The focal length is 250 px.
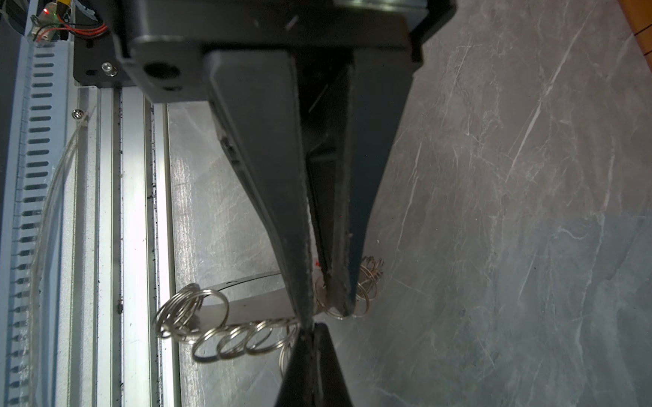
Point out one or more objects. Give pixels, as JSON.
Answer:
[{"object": "pale flat band", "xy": [251, 300]}]

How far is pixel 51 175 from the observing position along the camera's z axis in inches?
8.68

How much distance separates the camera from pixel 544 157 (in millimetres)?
339

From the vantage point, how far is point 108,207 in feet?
0.75

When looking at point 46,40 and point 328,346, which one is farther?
point 46,40

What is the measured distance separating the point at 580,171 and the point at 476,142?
0.15 meters

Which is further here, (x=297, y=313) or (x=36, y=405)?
(x=36, y=405)

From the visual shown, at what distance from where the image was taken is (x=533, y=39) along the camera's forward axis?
37.8 cm

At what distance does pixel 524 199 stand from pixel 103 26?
0.50 meters

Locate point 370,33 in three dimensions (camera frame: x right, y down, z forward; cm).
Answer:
(1.2, -4.2, 6.5)

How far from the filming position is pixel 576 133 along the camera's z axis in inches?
14.12

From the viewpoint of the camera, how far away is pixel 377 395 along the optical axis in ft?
0.81

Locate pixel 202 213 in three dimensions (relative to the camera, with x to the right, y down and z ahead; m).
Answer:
(-0.122, 0.009, 0.243)

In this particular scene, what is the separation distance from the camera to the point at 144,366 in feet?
0.70

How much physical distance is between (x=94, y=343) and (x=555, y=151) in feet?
1.78

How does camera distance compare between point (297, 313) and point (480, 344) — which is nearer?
point (297, 313)

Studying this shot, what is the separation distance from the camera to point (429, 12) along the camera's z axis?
0.262 ft

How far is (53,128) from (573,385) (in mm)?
581
